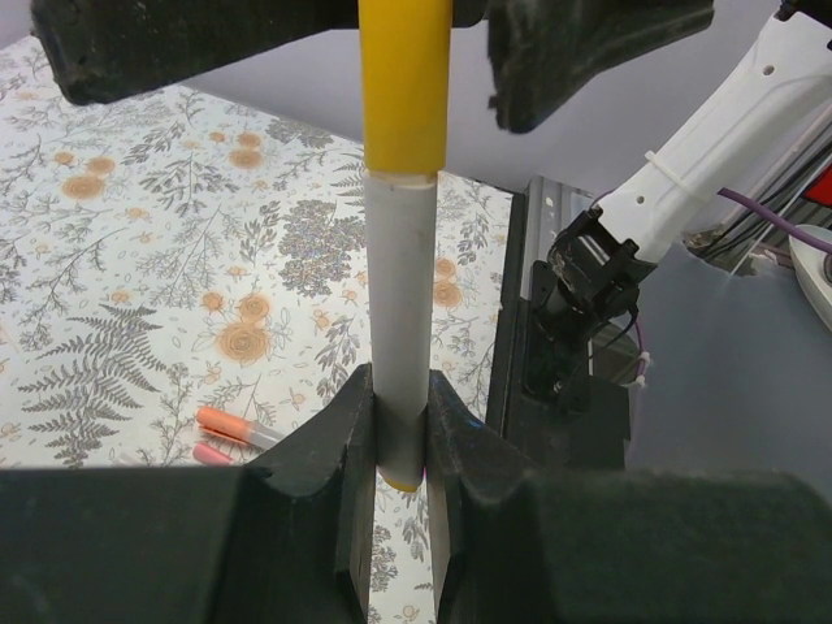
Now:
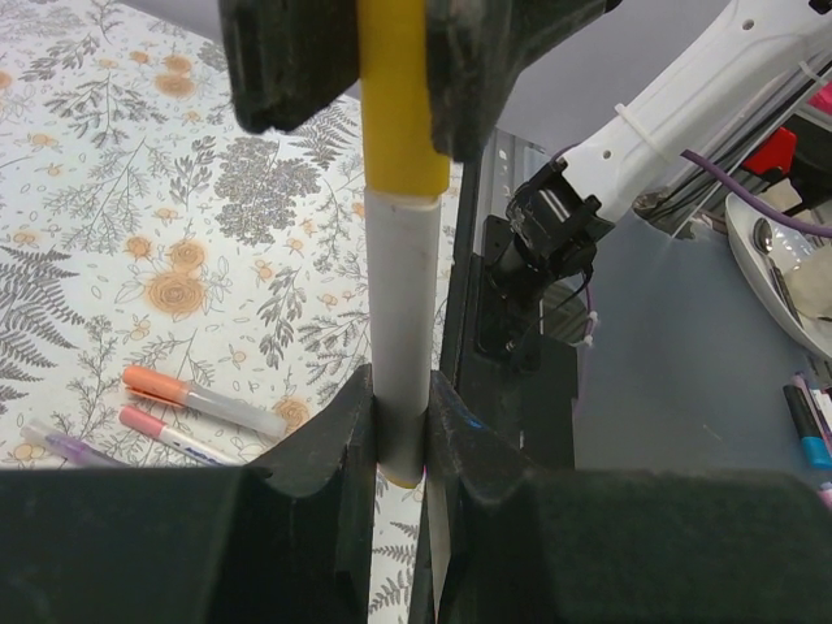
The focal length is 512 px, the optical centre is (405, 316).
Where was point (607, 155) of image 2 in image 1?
[641, 200]
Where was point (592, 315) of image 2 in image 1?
[643, 355]
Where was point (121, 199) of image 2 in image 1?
[199, 260]
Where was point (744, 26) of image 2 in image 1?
[764, 72]
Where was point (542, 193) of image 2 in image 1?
[582, 238]
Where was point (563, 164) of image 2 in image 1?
[599, 211]
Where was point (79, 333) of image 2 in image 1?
[162, 378]
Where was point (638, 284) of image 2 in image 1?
[695, 322]
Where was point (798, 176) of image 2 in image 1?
out of view
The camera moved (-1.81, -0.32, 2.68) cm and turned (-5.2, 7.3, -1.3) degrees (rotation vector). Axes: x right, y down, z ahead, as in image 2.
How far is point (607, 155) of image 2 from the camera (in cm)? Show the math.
Same point in image 1: (641, 200)
Lens distortion: small
With the camera's turn undone = (641, 200) rotated by (5.2, -7.3, 1.3) degrees = (573, 162)
Shift in x = 573 − 607 = -34 px
Pixels from centre = 573 − 405 = 168 px
Depth = (focal length × move right − pixels from centre × move ahead) / shift = (512 × (-1.81) − 168 × 2.68) / (-34) = (-926.72 − 450.24) / (-34) = -1376.96 / (-34) = 40.5 cm
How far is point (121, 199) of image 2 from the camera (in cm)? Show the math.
Same point in image 1: (199, 260)
Lens distortion: small
With the camera's turn undone = (199, 260) rotated by (5.2, -7.3, 1.3) degrees = (117, 201)
Shift in x = 117 − 121 = -4 px, too small to triangulate
Depth by eye ≈ 44.9 cm
